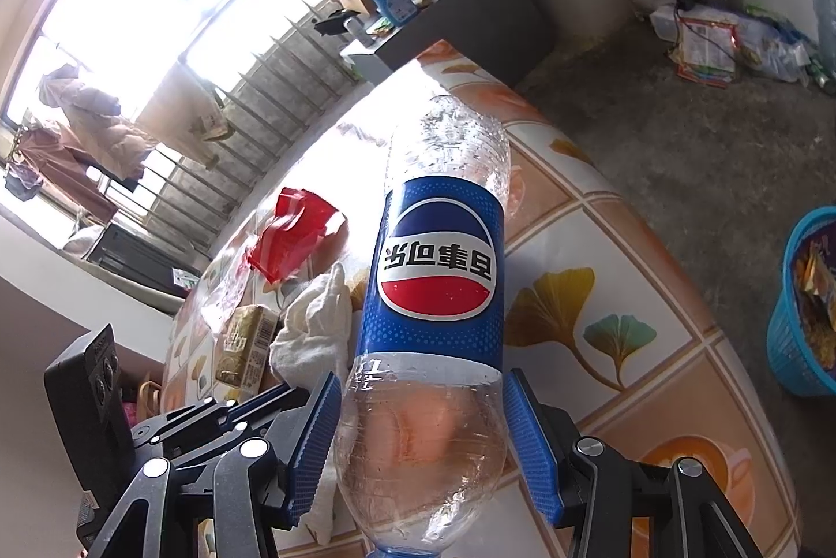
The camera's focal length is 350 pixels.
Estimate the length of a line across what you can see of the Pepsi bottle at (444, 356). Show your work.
True size: about 5.3 cm
Endpoints: (359, 340), (501, 367)
Size in the image = sqrt((501 - 359)^2 + (367 - 340)^2) = 145 px
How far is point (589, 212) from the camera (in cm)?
17.5
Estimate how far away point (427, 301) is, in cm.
12.4
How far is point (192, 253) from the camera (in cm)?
192.0
